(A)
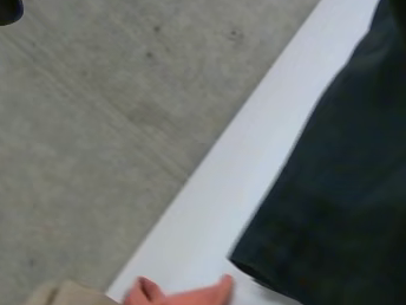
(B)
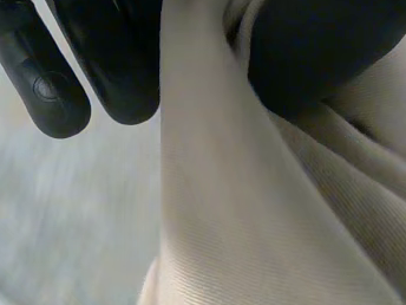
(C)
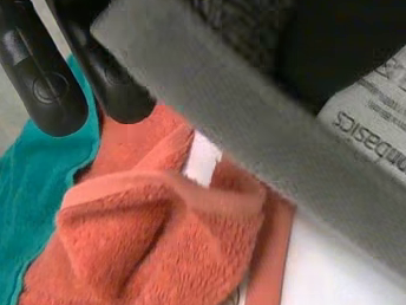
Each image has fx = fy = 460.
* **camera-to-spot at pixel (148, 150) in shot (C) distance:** 30.1 centimeters
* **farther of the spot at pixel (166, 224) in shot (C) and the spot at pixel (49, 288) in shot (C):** the spot at pixel (49, 288) in shot (C)
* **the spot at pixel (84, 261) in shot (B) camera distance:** 50.7 centimeters
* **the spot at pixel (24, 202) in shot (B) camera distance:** 49.8 centimeters
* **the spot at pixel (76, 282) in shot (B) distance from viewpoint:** 50.8 centimeters
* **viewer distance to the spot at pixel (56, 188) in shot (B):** 50.0 centimeters
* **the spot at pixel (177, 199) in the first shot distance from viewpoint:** 63.5 centimeters
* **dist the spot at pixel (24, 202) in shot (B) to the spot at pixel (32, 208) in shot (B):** 1.1 centimeters
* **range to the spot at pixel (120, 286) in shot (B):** 51.2 centimeters
